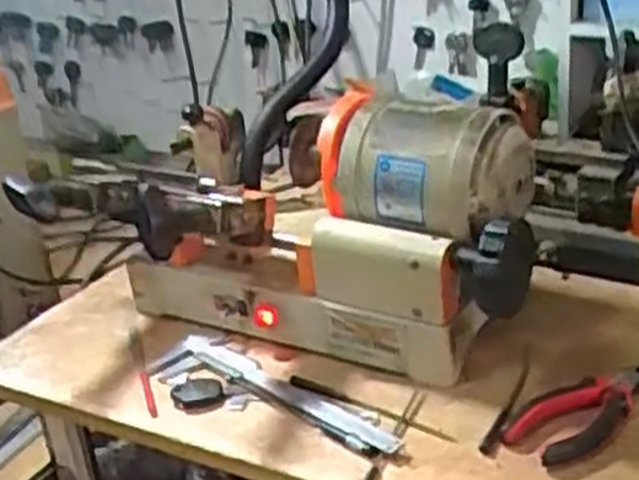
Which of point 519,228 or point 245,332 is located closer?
point 519,228

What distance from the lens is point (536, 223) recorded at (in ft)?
2.734

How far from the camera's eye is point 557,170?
2.732 ft

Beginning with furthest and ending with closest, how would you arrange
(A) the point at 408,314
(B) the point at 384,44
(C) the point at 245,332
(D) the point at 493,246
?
(B) the point at 384,44
(C) the point at 245,332
(A) the point at 408,314
(D) the point at 493,246

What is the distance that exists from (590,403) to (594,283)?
0.563 feet

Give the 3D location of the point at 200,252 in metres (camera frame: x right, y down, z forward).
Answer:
(-0.095, 0.011, 0.793)

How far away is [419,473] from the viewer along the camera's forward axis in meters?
0.609

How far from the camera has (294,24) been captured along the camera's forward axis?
1319mm

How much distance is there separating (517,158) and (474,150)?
0.074m

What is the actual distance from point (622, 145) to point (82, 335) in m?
0.477

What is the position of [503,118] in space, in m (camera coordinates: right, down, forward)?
(0.130, -0.086, 0.678)

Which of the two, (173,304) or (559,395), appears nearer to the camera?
(559,395)

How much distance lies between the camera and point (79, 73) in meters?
1.423

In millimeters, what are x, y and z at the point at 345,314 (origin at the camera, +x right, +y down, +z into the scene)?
(19, 54, 707)

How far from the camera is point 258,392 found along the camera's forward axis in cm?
69.5

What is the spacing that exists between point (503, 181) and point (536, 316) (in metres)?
0.118

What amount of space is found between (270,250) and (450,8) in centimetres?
61.8

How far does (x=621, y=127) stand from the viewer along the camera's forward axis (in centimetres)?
81.9

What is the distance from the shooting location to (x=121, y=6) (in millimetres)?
1310

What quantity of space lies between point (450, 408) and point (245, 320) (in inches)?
7.15

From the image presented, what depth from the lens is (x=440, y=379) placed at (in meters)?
0.696

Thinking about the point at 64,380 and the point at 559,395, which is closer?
the point at 559,395

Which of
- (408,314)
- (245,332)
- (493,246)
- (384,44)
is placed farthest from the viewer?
(384,44)
